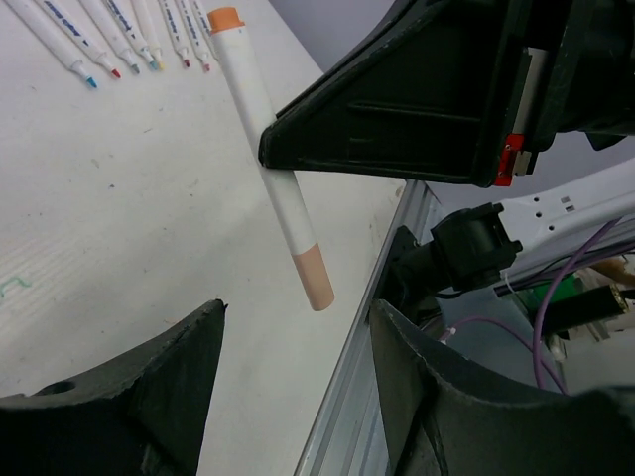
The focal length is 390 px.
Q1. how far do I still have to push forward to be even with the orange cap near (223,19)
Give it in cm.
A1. 5.6

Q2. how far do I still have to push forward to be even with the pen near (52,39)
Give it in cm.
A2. 22.9

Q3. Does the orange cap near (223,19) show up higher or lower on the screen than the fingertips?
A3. Higher.

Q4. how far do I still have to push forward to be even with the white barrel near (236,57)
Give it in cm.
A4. 5.1

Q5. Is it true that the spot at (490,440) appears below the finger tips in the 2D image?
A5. Yes.

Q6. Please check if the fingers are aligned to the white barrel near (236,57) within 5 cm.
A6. No.

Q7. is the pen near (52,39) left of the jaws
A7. Yes.

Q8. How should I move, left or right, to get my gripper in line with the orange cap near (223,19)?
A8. left

